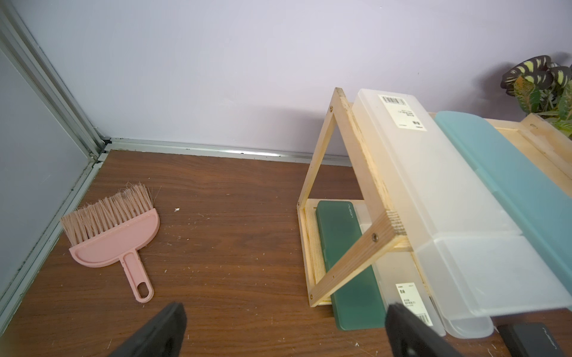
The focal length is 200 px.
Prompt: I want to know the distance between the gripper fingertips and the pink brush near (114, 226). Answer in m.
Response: 0.373 m

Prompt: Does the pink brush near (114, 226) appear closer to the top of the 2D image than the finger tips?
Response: Yes

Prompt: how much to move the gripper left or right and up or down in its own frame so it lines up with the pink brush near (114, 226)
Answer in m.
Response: 0.286 m left / 0.113 m down

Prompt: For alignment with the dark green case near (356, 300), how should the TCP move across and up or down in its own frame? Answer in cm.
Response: 10.0 cm right / 17.3 cm down

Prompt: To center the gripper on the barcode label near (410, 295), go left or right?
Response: Right

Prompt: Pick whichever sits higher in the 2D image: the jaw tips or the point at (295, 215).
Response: The point at (295, 215)

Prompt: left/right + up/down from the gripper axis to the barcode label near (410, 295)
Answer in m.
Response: 0.183 m right / 0.177 m down

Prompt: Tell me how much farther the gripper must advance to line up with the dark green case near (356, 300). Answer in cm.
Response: 12.6 cm

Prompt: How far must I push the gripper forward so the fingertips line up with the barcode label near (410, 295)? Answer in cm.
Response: 13.6 cm

